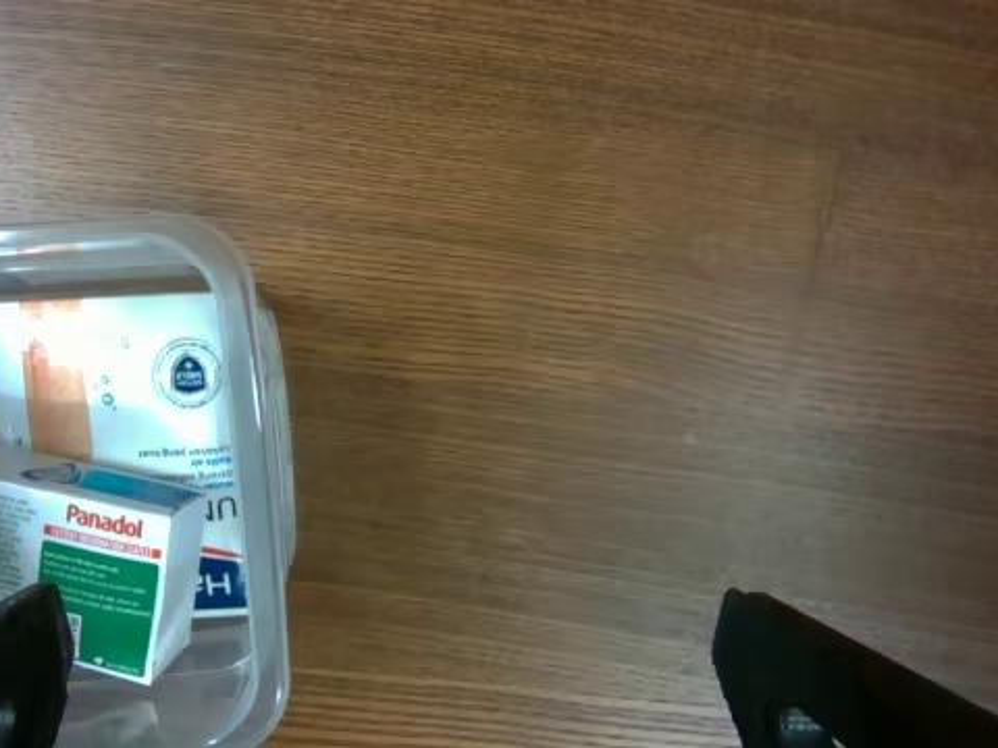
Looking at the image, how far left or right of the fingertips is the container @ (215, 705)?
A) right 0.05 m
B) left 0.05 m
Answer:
B)
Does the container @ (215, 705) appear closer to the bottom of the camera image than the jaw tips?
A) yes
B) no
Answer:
A)
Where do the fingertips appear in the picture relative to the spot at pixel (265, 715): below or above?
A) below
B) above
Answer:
B)
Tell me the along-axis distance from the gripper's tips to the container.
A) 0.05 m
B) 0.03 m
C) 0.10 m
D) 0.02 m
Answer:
A)
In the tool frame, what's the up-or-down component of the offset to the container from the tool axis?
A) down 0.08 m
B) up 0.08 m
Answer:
A)
